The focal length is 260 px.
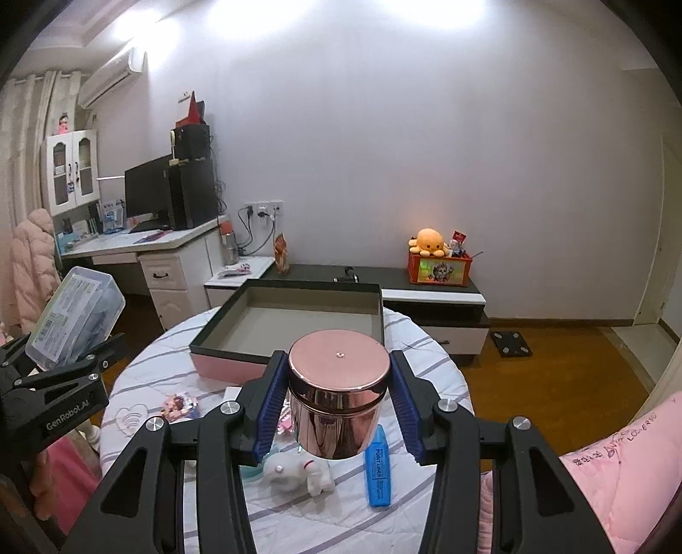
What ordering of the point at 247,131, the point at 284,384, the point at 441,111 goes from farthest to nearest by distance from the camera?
1. the point at 247,131
2. the point at 441,111
3. the point at 284,384

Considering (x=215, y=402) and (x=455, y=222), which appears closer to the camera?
(x=215, y=402)

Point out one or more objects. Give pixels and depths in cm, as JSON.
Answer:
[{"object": "blue highlighter", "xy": [379, 468], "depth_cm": 22.2}, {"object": "flat lid", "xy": [336, 396], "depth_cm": 9.1}, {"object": "striped white cloth", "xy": [408, 341], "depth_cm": 42.8}]

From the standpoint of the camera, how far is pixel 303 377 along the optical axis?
96 millimetres

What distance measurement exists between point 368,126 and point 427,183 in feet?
1.46

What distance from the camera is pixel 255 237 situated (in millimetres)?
1534

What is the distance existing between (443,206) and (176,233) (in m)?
1.44

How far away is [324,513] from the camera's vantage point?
0.609 ft

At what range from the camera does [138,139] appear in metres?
1.28

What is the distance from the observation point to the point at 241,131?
1.25 metres

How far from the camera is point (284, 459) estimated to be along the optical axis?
209 mm

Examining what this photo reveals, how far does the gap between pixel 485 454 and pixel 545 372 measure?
1.69m

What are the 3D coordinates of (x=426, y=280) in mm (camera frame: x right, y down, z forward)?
(472, -59, 1314)

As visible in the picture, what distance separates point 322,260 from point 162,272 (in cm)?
91.1

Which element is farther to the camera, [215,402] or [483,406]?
[483,406]

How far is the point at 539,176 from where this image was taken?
112.3 centimetres

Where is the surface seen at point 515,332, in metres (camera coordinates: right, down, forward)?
(1.246, 0.280, 1.510)

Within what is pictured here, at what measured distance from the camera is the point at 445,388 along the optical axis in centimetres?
32.9
